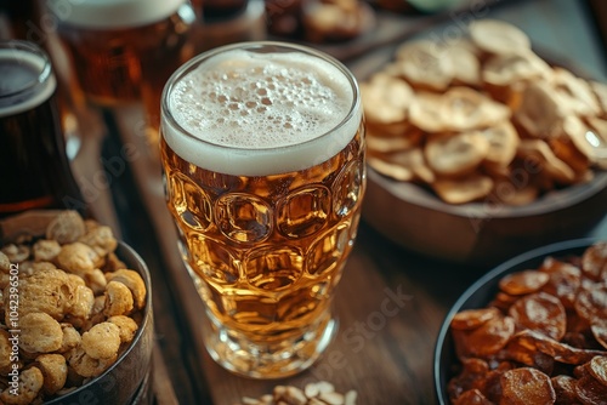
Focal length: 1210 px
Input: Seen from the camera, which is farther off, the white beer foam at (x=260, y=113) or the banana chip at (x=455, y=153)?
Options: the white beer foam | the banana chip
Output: the banana chip
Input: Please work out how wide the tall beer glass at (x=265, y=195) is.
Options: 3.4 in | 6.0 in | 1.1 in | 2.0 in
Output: 3.4 in
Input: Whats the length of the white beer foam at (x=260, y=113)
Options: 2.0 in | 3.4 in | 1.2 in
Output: 3.4 in
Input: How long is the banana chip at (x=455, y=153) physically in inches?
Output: 1.3 in
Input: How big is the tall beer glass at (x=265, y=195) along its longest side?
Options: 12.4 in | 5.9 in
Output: 5.9 in
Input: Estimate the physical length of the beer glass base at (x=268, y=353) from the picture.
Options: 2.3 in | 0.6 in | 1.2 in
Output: 2.3 in
